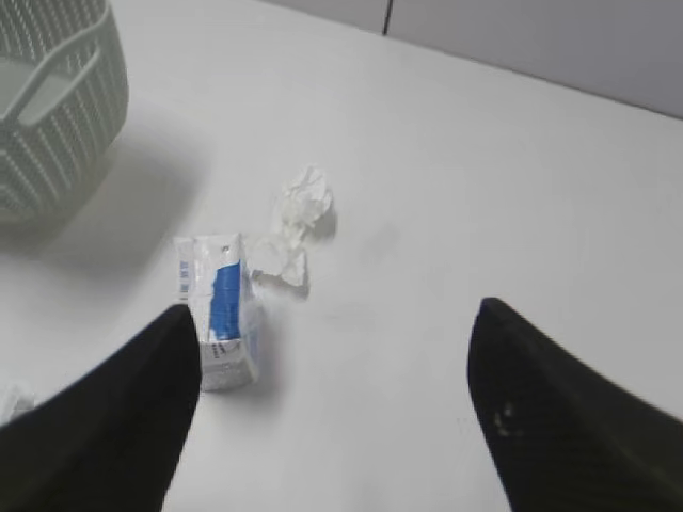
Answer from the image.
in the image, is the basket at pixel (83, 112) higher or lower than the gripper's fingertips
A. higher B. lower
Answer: A
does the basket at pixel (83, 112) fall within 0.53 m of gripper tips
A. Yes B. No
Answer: A
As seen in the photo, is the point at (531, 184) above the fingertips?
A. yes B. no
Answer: A
